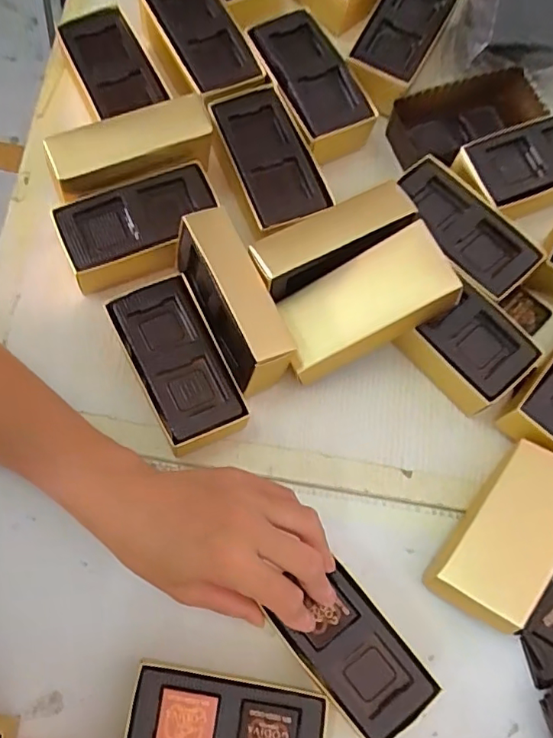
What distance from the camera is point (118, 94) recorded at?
45.8cm

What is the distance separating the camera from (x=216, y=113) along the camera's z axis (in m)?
0.446

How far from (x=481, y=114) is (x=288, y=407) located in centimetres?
29.8

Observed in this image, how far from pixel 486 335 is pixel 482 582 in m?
0.170

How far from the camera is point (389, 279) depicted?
1.332 feet

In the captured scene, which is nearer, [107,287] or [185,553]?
[185,553]

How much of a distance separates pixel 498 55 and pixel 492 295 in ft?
0.715

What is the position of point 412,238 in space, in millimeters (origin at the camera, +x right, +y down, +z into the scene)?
(83, -78, 391)

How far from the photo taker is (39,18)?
1.614 meters

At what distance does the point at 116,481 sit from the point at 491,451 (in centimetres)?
26.8

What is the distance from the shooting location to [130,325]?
1.210ft

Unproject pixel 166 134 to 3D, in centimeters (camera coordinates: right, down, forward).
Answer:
(-8.0, -15.3, 39.7)

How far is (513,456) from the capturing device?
36.9 centimetres

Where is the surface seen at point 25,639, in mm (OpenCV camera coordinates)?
(-163, 175, 300)

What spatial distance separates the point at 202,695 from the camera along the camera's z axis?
0.277 metres

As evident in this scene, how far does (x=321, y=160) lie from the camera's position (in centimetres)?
47.1

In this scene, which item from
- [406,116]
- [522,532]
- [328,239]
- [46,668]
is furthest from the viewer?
[406,116]

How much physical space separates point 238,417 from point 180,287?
10.3 centimetres

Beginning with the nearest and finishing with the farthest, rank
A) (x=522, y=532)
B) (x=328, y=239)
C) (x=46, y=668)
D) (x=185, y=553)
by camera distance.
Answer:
1. (x=185, y=553)
2. (x=46, y=668)
3. (x=522, y=532)
4. (x=328, y=239)

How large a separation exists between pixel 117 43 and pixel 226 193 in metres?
0.149

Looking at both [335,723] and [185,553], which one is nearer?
[185,553]

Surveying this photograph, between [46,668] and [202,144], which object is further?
[202,144]

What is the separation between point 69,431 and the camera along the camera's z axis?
0.307 m
